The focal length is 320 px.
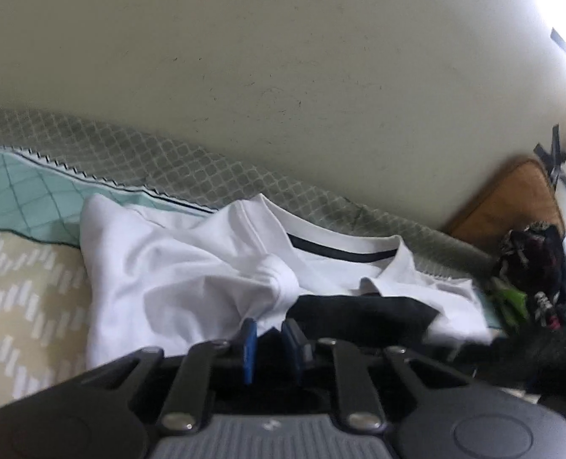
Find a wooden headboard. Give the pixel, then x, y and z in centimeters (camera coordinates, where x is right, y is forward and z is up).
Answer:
(512, 201), at (34.6, 38.4, 4.9)

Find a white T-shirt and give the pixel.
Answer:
(178, 268)

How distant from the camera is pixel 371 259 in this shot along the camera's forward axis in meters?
0.330

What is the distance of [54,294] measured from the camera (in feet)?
0.461

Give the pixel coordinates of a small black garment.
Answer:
(360,314)

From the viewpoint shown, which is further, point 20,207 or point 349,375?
point 20,207

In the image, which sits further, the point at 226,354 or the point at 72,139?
the point at 72,139

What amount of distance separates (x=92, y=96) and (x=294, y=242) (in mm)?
256

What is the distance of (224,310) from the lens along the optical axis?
0.494 ft

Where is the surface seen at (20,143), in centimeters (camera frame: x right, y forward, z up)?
(-24.6, 21.3, 8.8)

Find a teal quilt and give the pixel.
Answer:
[2,184]

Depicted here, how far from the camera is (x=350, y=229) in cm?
35.2

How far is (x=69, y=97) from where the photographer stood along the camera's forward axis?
0.254 meters

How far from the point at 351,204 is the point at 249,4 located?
9.60 inches

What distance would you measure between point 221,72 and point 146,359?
10.72 inches

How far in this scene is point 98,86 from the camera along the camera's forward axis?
257 millimetres

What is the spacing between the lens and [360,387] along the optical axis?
7.0 cm

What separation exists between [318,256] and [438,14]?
0.295 metres

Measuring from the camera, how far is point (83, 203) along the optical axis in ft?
0.614

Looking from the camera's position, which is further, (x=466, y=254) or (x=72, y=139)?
(x=466, y=254)

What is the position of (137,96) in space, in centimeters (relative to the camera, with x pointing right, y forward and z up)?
(-14.3, 27.3, 13.7)

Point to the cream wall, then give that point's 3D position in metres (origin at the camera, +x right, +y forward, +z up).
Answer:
(221, 71), at (-0.057, 0.274, 0.154)
